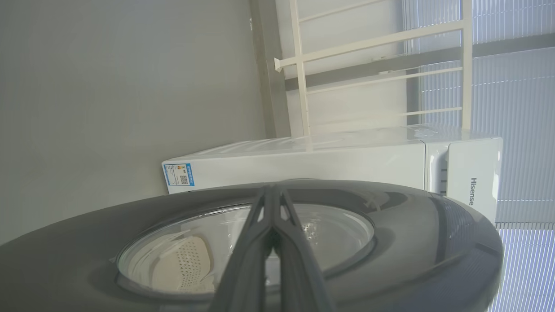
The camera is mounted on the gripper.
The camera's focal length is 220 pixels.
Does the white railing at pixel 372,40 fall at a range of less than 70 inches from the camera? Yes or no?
Yes.
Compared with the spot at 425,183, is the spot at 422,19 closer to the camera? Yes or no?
No.
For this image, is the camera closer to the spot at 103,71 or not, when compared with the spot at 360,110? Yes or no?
Yes.
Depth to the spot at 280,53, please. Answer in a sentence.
The camera is separated from the spot at 280,53 by 45.5 inches.
